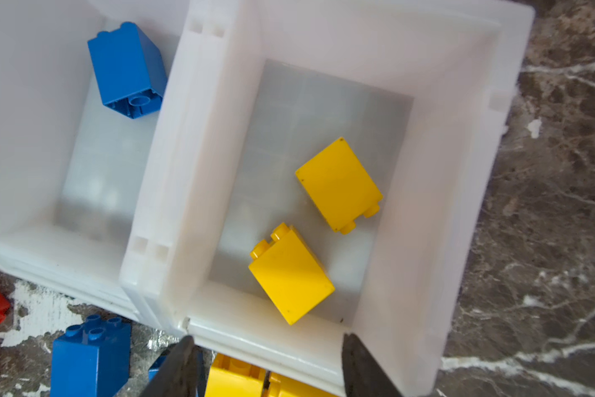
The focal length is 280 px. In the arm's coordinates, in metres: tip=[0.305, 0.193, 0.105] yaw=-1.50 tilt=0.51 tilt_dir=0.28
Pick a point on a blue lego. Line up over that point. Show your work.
Blue lego: at (125, 56)
Going straight down, the gripper lands at: (277, 291)
Gap right in the image ≈ -0.088 m
Gap up in the image ≈ 0.126 m
Image right, in the arm's axes = (cos(yaw), sin(yaw)) = (cos(-1.50), sin(-1.50)) = (0.071, -0.997)
Image up, in the arm's axes = (-sin(yaw), cos(yaw)) = (0.997, 0.071)
Move = gap right × image right + gap up × image up = -0.088 × (0.071, -0.997) + 0.126 × (0.997, 0.071) = (0.119, 0.097) m
Target = tip + move = (0.305, 0.193) + (0.119, 0.097) = (0.424, 0.290) m
Distance to move = √(0.119² + 0.097²) = 0.154 m
Already lined up (within 0.02 m)? 0.154 ≥ 0.02, so no
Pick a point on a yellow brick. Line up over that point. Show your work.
Yellow brick: at (234, 384)
Going straight down, the gripper lands at: (277, 291)
Gap right in the image ≈ -0.025 m
Gap up in the image ≈ -0.051 m
Image right, in the arm's axes = (cos(yaw), sin(yaw)) = (cos(-1.50), sin(-1.50)) = (0.071, -0.997)
Image up, in the arm's axes = (-sin(yaw), cos(yaw)) = (0.997, 0.071)
Move = gap right × image right + gap up × image up = -0.025 × (0.071, -0.997) + (-0.051) × (0.997, 0.071) = (-0.053, 0.021) m
Target = tip + move = (0.305, 0.193) + (-0.053, 0.021) = (0.252, 0.214) m
Distance to move = √((-0.053)² + 0.021²) = 0.057 m
Already lined up (within 0.02 m)? 0.057 ≥ 0.02, so no
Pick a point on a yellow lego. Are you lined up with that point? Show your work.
Yellow lego: at (341, 188)
Going straight down, the gripper lands at: (277, 291)
Gap right in the image ≈ 0.035 m
Gap up in the image ≈ 0.053 m
Image right, in the arm's axes = (cos(yaw), sin(yaw)) = (cos(-1.50), sin(-1.50)) = (0.071, -0.997)
Image up, in the arm's axes = (-sin(yaw), cos(yaw)) = (0.997, 0.071)
Move = gap right × image right + gap up × image up = 0.035 × (0.071, -0.997) + 0.053 × (0.997, 0.071) = (0.055, -0.031) m
Target = tip + move = (0.305, 0.193) + (0.055, -0.031) = (0.360, 0.162) m
Distance to move = √(0.055² + (-0.031)²) = 0.063 m
Lined up (within 0.02 m)? 0.063 ≥ 0.02, so no
